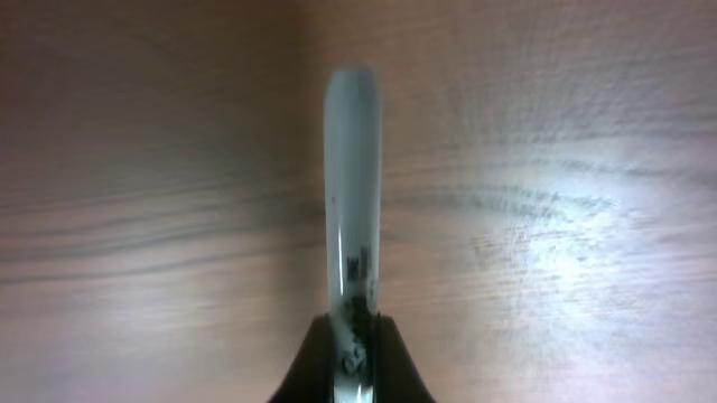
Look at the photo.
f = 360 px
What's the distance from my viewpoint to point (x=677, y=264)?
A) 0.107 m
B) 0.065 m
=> A
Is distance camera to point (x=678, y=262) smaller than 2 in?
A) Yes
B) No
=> B
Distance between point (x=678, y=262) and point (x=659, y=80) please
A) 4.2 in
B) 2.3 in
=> B
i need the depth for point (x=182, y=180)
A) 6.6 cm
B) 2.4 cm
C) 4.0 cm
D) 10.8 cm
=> D
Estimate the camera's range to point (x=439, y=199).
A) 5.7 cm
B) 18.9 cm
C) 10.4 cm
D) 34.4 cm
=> C
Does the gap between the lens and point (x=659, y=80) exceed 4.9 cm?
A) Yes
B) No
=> A
